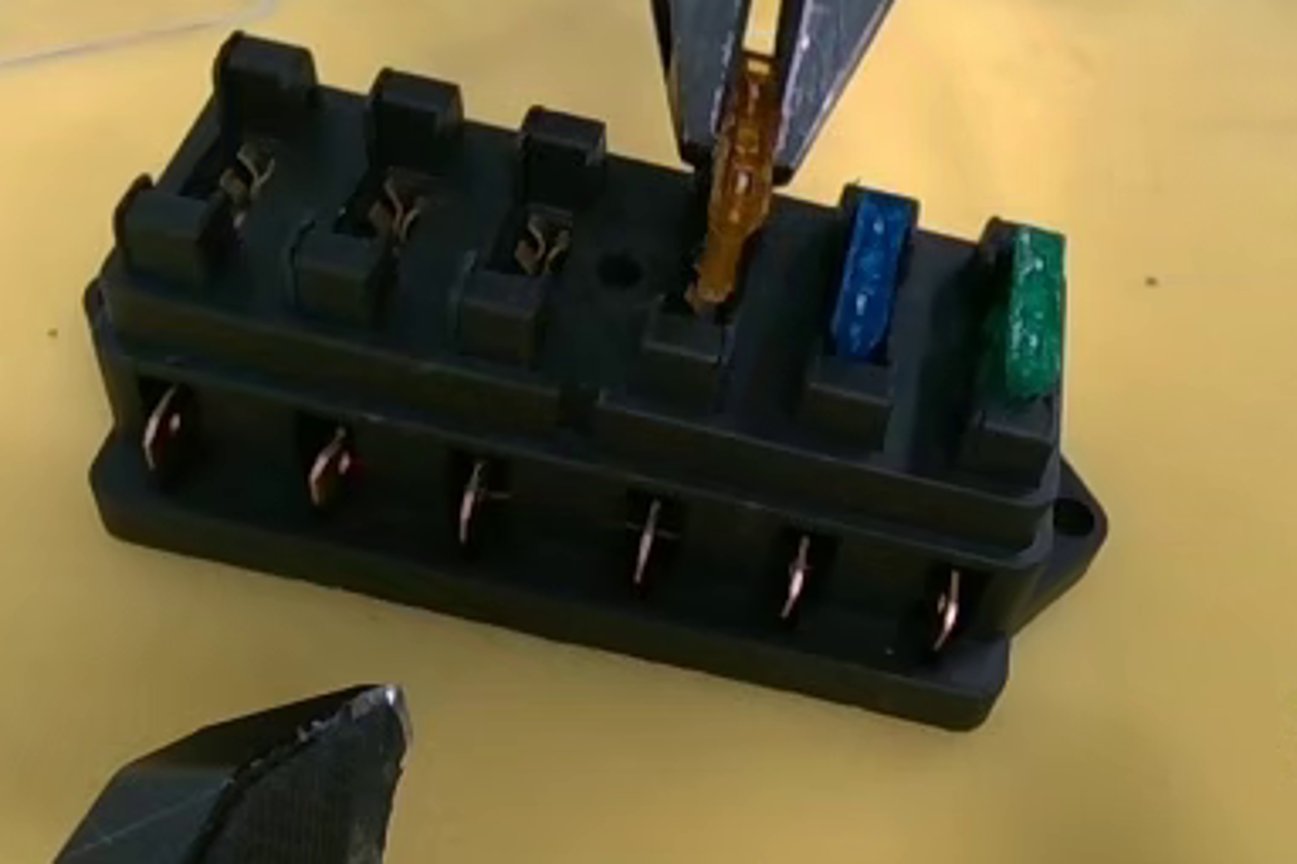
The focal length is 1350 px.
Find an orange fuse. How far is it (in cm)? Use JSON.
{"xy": [736, 211], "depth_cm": 11.8}
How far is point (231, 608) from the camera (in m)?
0.137
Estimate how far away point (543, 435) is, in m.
0.126
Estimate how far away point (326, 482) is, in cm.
13.2
